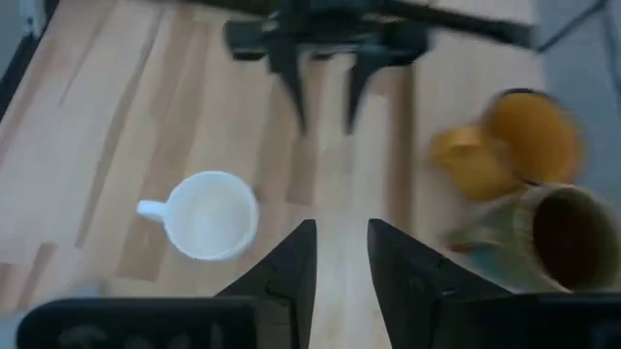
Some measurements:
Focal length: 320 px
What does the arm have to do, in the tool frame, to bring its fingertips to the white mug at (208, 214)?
left: 11.1 centimeters; down: 8.7 centimeters; forward: 17.8 centimeters

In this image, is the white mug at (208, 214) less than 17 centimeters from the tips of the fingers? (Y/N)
N

